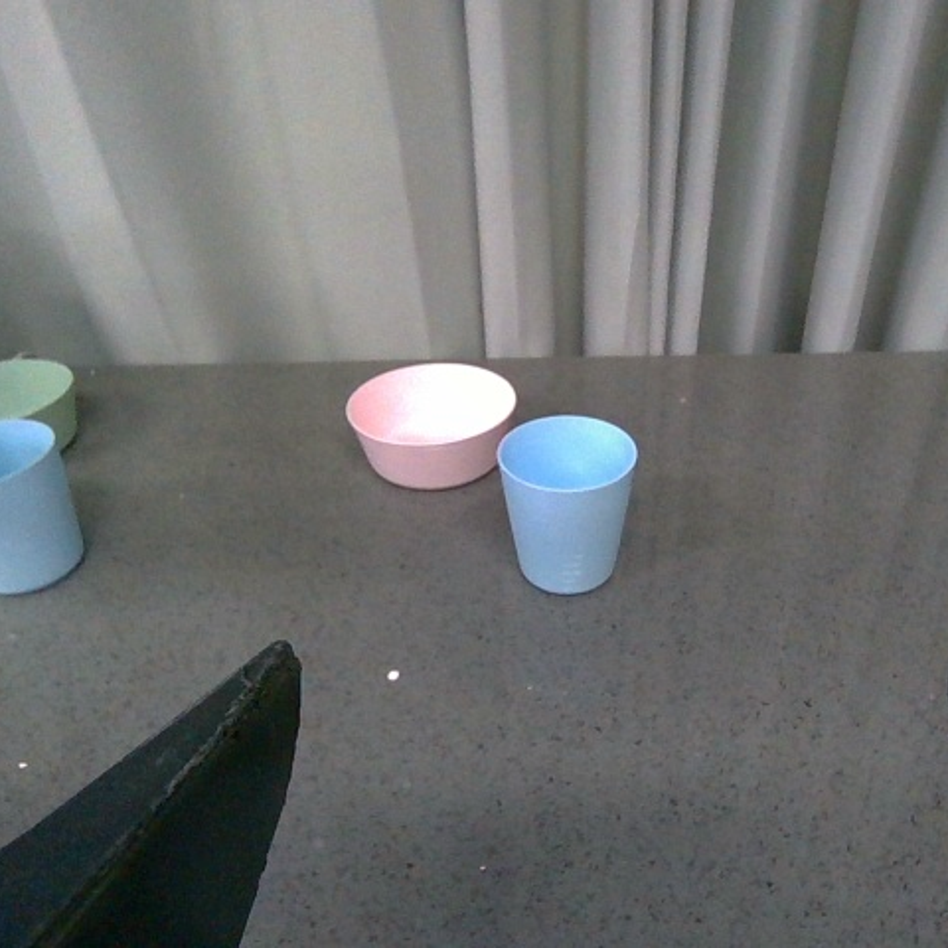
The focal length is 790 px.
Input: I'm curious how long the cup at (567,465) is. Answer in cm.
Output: around 10.4 centimetres
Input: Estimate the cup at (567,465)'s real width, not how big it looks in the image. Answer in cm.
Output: around 6.5 centimetres
